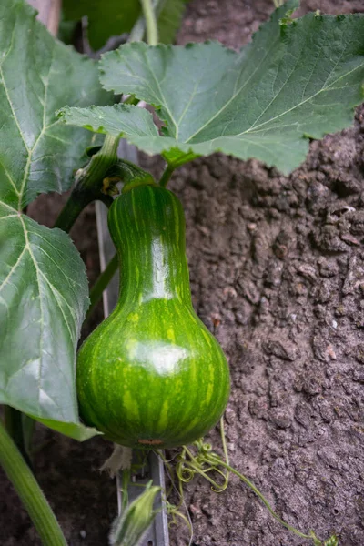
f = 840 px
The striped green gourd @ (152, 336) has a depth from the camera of 63 cm.
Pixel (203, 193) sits 80 cm from the camera.
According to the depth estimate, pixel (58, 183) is 72 cm from the camera.
